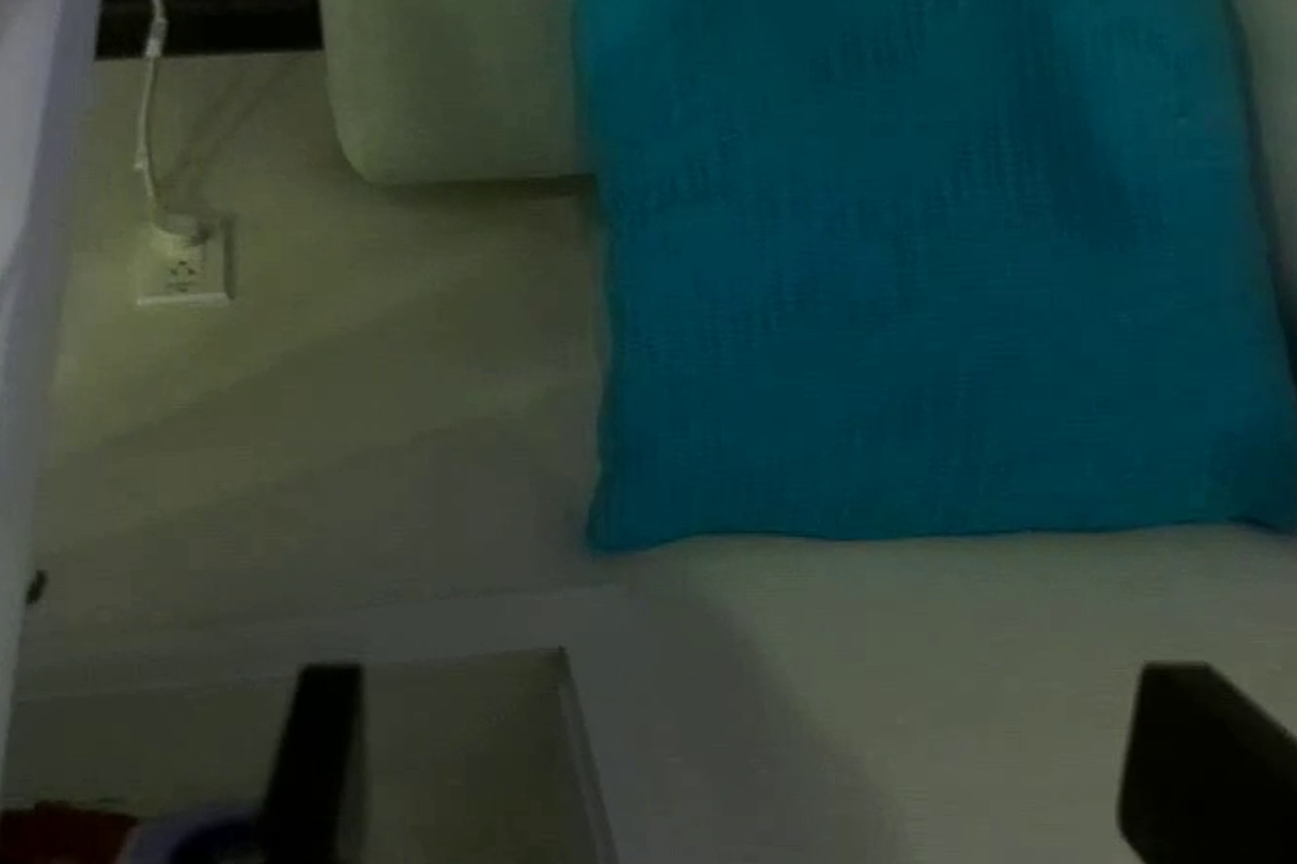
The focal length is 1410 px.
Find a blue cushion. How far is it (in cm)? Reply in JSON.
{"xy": [928, 208], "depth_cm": 89.6}
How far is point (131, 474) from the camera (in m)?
0.904
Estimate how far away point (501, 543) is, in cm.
87.6
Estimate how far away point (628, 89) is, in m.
0.933
